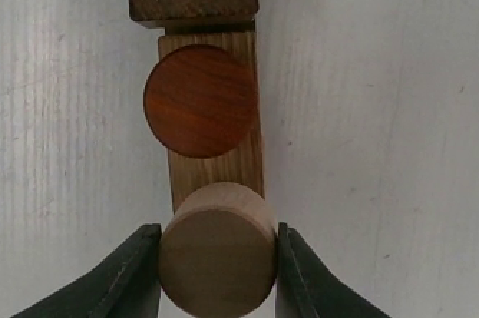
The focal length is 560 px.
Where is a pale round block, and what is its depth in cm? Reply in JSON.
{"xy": [217, 252], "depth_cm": 13.4}
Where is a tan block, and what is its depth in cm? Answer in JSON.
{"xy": [215, 171], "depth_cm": 17.6}
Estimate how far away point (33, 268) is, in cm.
22.8
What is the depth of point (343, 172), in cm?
22.4
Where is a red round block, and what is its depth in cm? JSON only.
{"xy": [201, 102], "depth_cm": 14.3}
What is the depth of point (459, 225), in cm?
23.0
